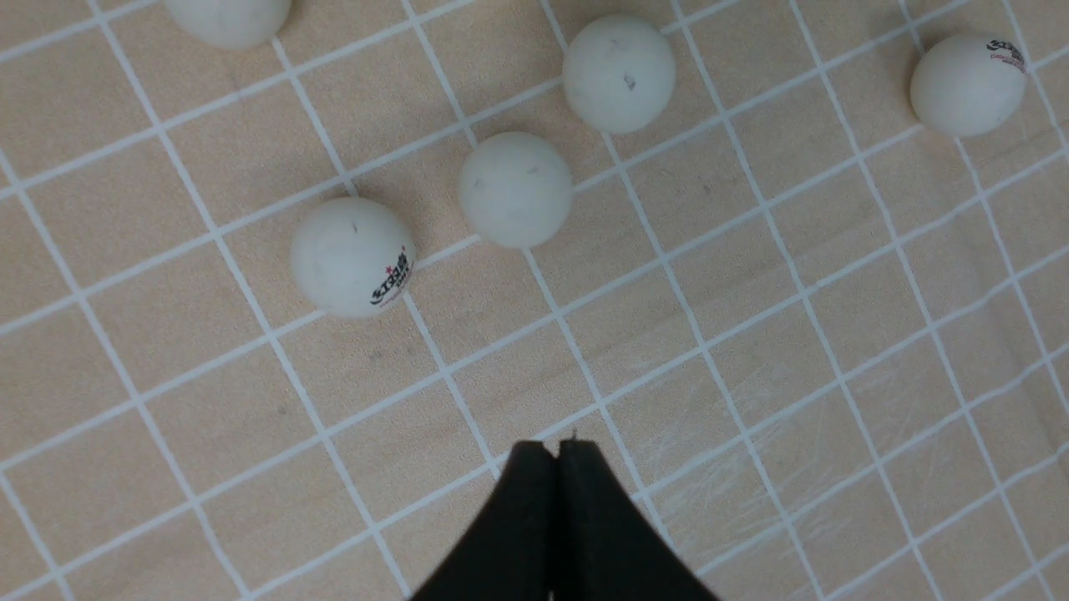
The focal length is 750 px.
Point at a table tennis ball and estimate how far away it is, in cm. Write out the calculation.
Location: (966, 86)
Opposite edges: (968, 33), (968, 136)
Size in the image = 136 - 33 = 103 px
Physical size ≈ 3.8 cm
Distance = focal length · physical size / size in the image = 750 · 3.8 / 103 = 27.7 cm
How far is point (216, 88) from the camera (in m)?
0.26
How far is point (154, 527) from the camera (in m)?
0.26
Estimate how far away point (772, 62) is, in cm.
30.5
